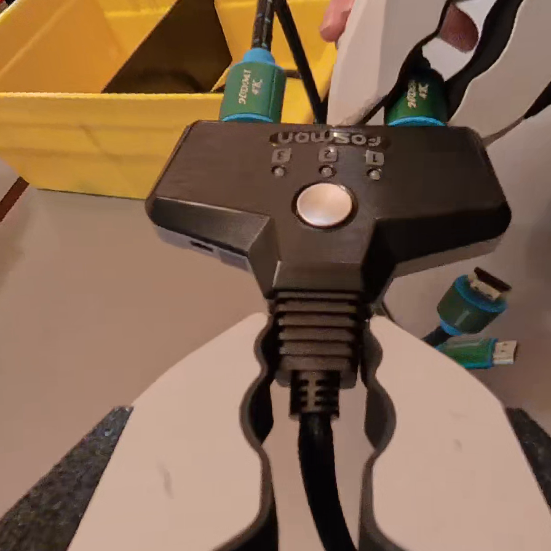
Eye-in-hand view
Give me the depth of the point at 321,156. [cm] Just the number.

14.9

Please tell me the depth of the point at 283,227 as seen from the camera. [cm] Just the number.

13.5

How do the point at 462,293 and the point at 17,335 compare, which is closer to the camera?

point at 462,293

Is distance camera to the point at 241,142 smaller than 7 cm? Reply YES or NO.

NO.

